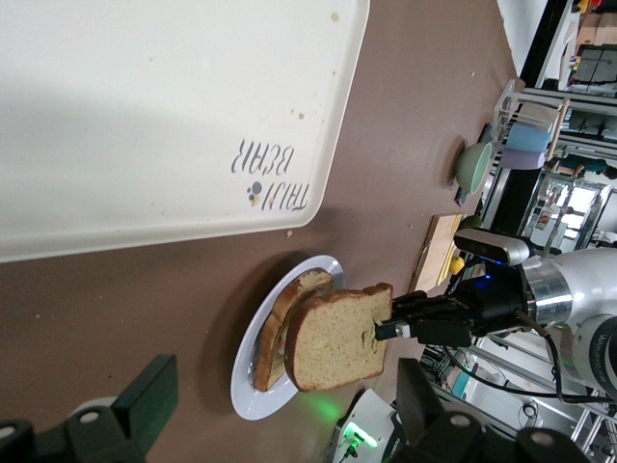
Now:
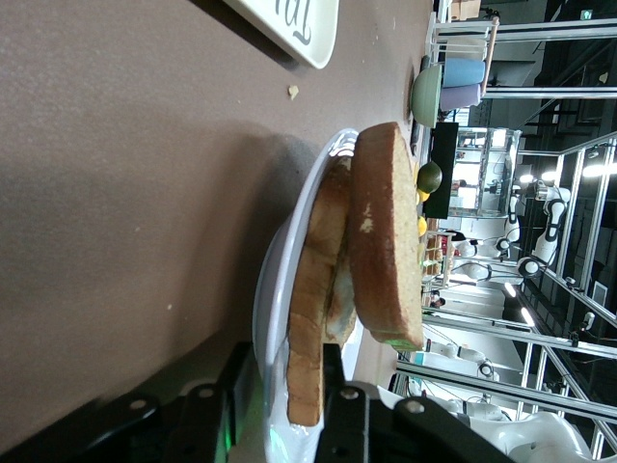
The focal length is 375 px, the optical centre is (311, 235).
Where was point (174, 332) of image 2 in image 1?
[206, 340]
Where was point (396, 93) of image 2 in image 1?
[426, 175]
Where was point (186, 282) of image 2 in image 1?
[215, 323]
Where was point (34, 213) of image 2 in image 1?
[172, 309]
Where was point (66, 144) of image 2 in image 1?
[183, 290]
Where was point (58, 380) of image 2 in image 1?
[169, 351]
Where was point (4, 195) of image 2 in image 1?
[167, 306]
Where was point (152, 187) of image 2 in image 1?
[207, 294]
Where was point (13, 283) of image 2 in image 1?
[164, 326]
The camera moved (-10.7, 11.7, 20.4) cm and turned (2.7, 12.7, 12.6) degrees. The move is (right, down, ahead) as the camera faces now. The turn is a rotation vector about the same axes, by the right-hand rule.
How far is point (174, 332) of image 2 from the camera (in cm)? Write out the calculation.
Same point in image 1: (206, 340)
Lens distortion: small
Without the rotation = (206, 340) rotated by (-2.7, -12.7, -12.6) degrees = (138, 402)
Shift in y = 402 − 332 = 70 px
Pixels from centre = 402 − 235 = 167 px
Depth = (focal length × move down − pixels from centre × move ahead) / shift = (375 × 11.7 − 167 × 20.4) / 70 = (4387.5 − 3406.8) / 70 = 980.7 / 70 = 14.0 cm
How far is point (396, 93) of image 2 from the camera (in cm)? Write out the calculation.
Same point in image 1: (426, 175)
Lens distortion: small
Without the rotation = (426, 175) rotated by (-2.7, -12.7, -12.6) degrees = (327, 181)
Shift in y = 181 − 93 = 88 px
Pixels from centre = 181 − 235 = -54 px
Depth = (focal length × move down − pixels from centre × move ahead) / shift = (375 × 11.7 − (-54) × 20.4) / 88 = (4387.5 − (-1101.6)) / 88 = 5489.1 / 88 = 62.4 cm
